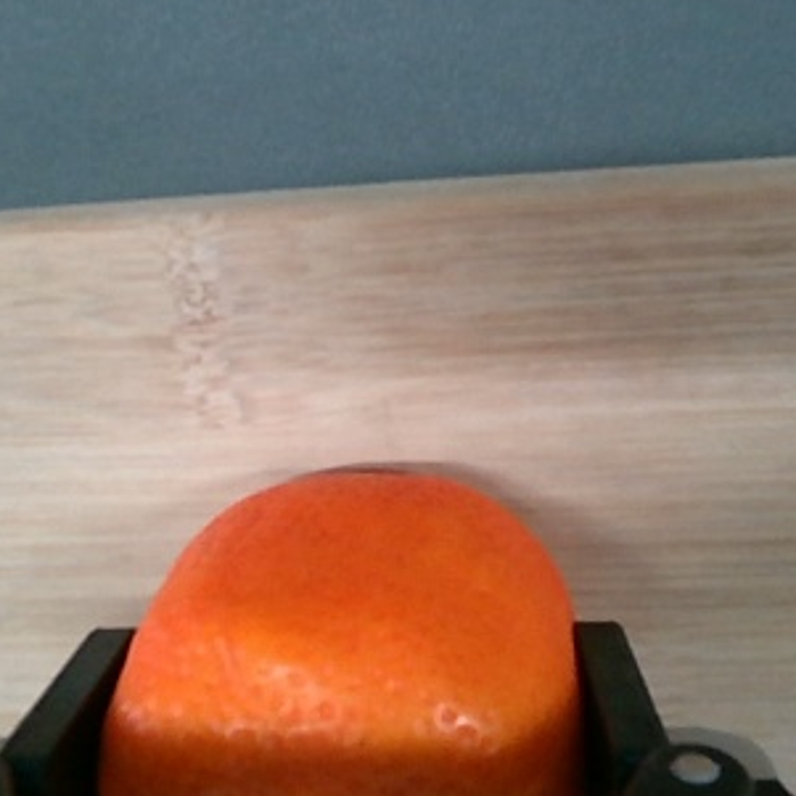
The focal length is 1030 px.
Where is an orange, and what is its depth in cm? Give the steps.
Position in the image: (339, 712)
Edges: (109, 710), (577, 710)
Apparent size = 577 - 109 = 468 px
Physical size: about 6.0 cm
Depth = focal length * physical size / apparent size = 1030 * 6.0 / 468 = 13.2 cm
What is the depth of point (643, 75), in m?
0.155
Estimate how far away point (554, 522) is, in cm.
16.5
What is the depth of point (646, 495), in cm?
16.2
